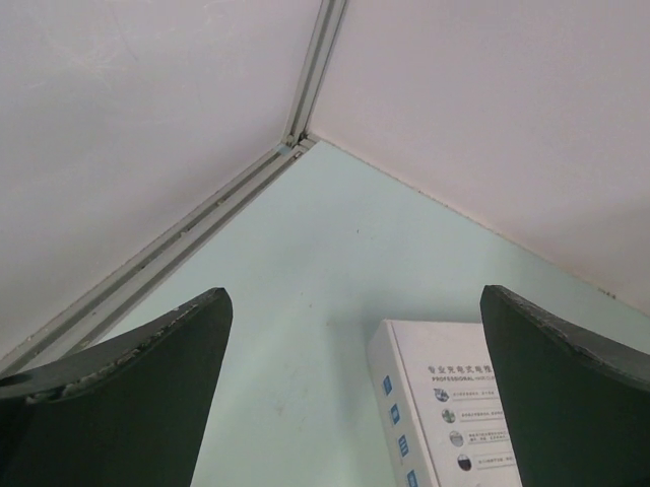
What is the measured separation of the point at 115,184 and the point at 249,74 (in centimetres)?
22.6

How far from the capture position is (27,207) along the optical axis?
34.9 centimetres

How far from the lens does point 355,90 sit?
0.713 m

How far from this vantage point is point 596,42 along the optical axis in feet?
1.785

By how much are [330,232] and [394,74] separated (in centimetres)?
28.0

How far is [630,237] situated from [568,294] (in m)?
0.134

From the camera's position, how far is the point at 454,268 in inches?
24.60

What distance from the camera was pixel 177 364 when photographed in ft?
0.357

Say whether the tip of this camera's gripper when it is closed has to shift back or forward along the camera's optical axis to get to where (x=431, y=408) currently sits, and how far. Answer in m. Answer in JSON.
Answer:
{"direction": "forward", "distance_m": 0.234}

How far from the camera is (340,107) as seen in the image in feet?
2.427

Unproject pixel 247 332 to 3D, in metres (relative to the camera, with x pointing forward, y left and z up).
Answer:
(0.448, 0.077, -0.090)

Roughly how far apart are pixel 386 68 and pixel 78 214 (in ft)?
1.584

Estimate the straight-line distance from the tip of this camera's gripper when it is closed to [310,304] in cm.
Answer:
35.5

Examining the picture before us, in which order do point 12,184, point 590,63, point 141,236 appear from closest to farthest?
point 12,184
point 141,236
point 590,63

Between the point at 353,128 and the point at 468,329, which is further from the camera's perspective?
the point at 353,128

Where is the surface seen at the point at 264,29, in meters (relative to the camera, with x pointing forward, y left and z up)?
(0.528, 0.071, 0.256)

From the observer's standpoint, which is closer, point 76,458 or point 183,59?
point 76,458

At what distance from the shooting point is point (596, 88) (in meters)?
0.571

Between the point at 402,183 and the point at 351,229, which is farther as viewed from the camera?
the point at 402,183

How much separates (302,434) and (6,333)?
27.0 cm

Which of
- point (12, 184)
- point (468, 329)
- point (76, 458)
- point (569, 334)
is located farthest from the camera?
point (468, 329)

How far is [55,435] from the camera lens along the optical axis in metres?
0.067

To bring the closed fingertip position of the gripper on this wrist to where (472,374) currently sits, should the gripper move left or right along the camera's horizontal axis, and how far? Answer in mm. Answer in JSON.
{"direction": "right", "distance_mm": 137}

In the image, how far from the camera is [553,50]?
1.867 feet

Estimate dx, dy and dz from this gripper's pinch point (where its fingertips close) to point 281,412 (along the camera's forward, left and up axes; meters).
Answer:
(0.251, 0.049, -0.134)

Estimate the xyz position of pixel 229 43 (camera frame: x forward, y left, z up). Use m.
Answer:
(0.476, 0.102, 0.215)

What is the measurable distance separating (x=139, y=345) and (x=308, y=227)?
496 millimetres
